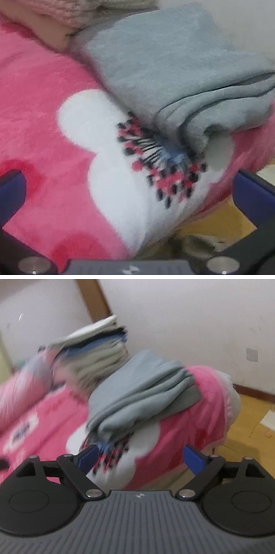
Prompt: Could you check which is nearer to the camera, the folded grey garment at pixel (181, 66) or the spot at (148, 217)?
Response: The spot at (148, 217).

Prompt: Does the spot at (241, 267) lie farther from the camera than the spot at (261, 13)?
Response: No.

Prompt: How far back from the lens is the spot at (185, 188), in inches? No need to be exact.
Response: 13 inches.

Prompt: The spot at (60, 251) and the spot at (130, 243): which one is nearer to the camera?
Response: The spot at (60, 251).

